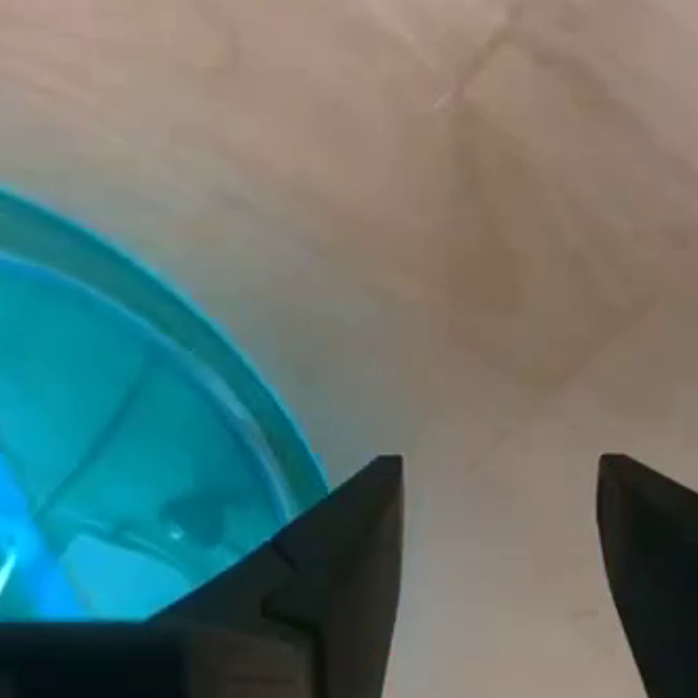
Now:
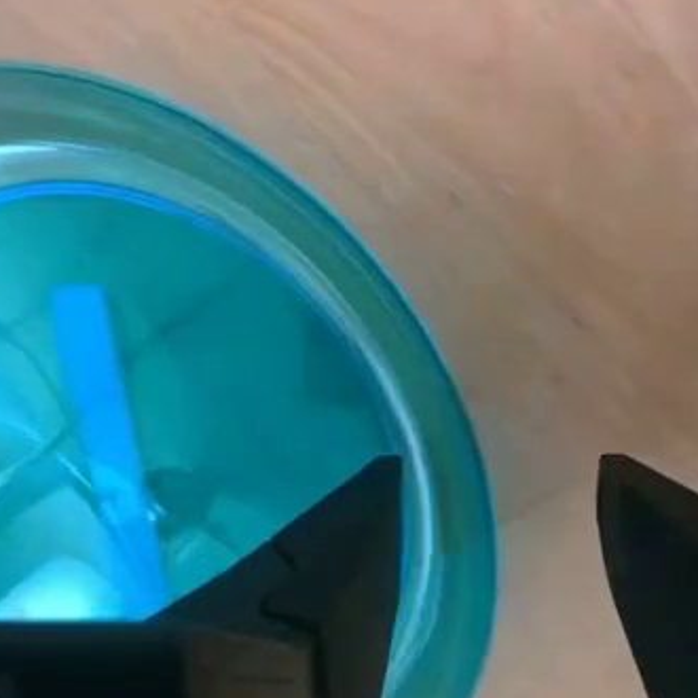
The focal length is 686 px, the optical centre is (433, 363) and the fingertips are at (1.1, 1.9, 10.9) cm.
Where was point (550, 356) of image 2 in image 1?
[357, 330]
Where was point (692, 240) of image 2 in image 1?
[457, 194]
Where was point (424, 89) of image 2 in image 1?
[176, 98]
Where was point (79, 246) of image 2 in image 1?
out of view
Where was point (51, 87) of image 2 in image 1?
out of view
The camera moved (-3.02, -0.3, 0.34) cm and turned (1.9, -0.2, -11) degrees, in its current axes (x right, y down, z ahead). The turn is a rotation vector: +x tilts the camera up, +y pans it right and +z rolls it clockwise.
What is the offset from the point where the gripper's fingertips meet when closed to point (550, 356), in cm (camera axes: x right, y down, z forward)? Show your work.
Same point in image 1: (357, 330)
Lens distortion: small
Without the rotation = (357, 330) rotated by (-1.9, 0.2, 11) degrees = (365, 339)
Shift in x = 365 − 550 = -185 px
Pixels from centre = 365 − 433 = -68 px
Depth = (focal length × move right − pixels from centre × move ahead) / shift = (686 × (-3.02) − (-68) × 0.34) / (-185) = (-2071.72 − (-23.12)) / (-185) = -2048.6 / (-185) = 11.1 cm
Right of the camera = (x − centre x) × depth / focal length = (550 − 433) × 11.1 / 686 = 1.9 cm
Down from the camera = (y − centre y) × depth / focal length = (356 − 363) × 11.1 / 686 = -0.1 cm
From the fingertips = (right, down, depth) − fingertips = (1.9, -0.1, 11.1) − (1.1, 1.9, 10.9) = (0.8, -2.0, 0.2) cm
Between the fingers? maybe
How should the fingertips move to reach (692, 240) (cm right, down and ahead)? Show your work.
Same point in image 1: (457, 194)
Lens distortion: small
Without the rotation = (457, 194) rotated by (-1.9, 0.2, 11) degrees = (489, 226)
Shift in x = 489 − 692 = -203 px
Pixels from centre = 489 − 433 = 56 px
Depth = (focal length × move right − pixels from centre × move ahead) / shift = (686 × (-3.02) − 56 × 0.34) / (-203) = (-2071.72 − 19.04) / (-203) = -2090.76 / (-203) = 10.3 cm
Right of the camera = (x − centre x) × depth / focal length = (692 − 433) × 10.3 / 686 = 3.9 cm
Down from the camera = (y − centre y) × depth / focal length = (240 − 363) × 10.3 / 686 = -1.8 cm
From the fingertips = (right, down, depth) − fingertips = (3.9, -1.8, 10.3) − (1.1, 1.9, 10.9) = (2.8, -3.7, -0.6) cm
Between the fingers? no
